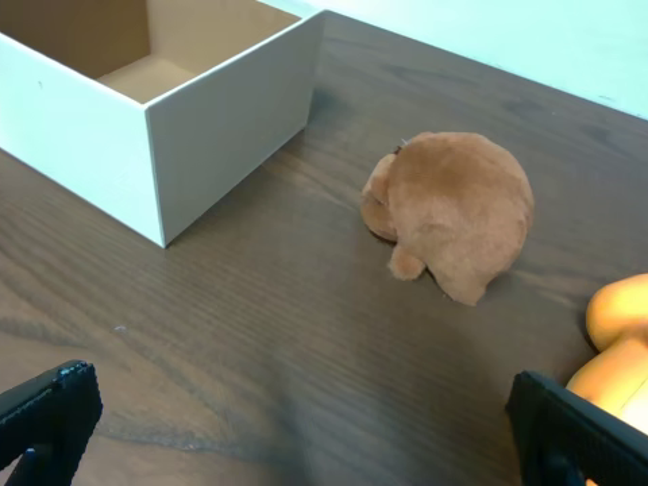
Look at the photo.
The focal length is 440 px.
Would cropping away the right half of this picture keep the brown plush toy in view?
no
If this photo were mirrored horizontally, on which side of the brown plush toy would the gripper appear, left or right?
right
